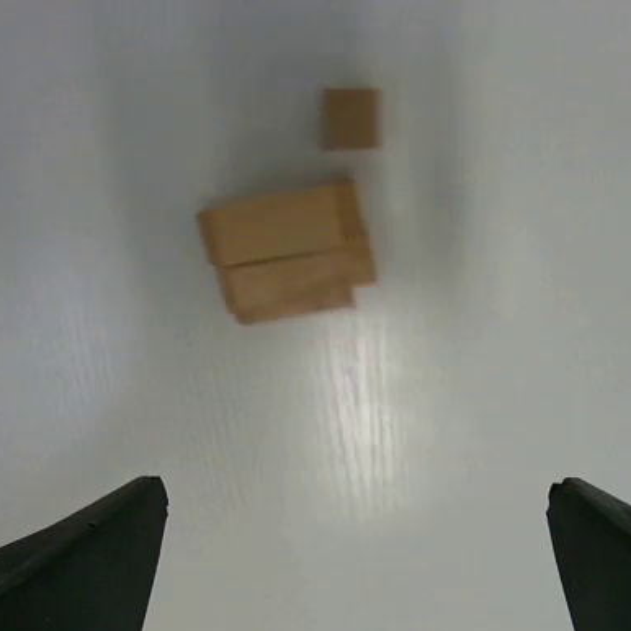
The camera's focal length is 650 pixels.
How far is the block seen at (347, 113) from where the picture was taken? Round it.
0.28 metres or so.

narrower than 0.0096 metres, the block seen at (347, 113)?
No

